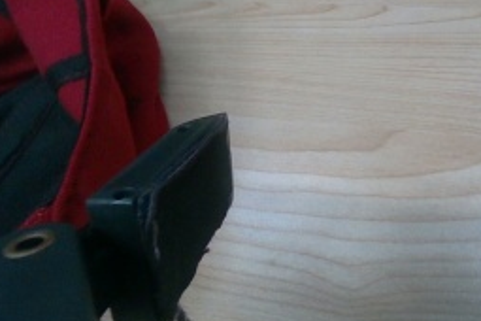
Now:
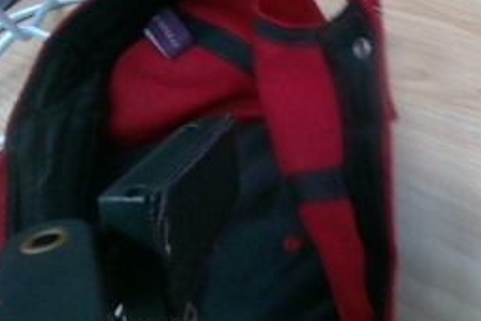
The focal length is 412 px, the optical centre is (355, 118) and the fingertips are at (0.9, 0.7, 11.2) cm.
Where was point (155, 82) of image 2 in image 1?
out of view
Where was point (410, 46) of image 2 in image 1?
out of view
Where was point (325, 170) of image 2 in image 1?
[73, 57]
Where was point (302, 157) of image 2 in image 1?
[54, 53]
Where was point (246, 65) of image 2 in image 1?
[0, 8]
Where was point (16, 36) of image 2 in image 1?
out of view
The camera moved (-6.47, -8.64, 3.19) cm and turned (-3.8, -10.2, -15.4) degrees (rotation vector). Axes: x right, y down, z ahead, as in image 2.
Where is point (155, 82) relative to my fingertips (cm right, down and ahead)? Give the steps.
Same point in image 1: out of view, so can't triangulate
Depth: about 19.9 cm
Right of the camera = (x - centre x) * depth / focal length = (155 - 355) * 19.9 / 412 = -9.7 cm
Down from the camera = (y - centre y) * depth / focal length = (82 - 118) * 19.9 / 412 = -1.7 cm
Offset = (right, down, depth) - fingertips = (-9.7, -1.7, 19.9) - (0.9, 0.7, 11.2) = (-10.6, -2.4, 8.7) cm
Between the fingers? no
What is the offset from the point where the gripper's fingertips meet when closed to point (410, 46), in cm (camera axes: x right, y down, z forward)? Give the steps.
Same point in image 1: out of view, so can't triangulate
Depth: about 26.6 cm
Right of the camera = (x - centre x) * depth / focal length = (410 - 355) * 26.6 / 412 = 3.6 cm
Down from the camera = (y - centre y) * depth / focal length = (46 - 118) * 26.6 / 412 = -4.6 cm
Offset = (right, down, depth) - fingertips = (3.6, -4.6, 26.6) - (0.9, 0.7, 11.2) = (2.7, -5.3, 15.4) cm
Between the fingers? no
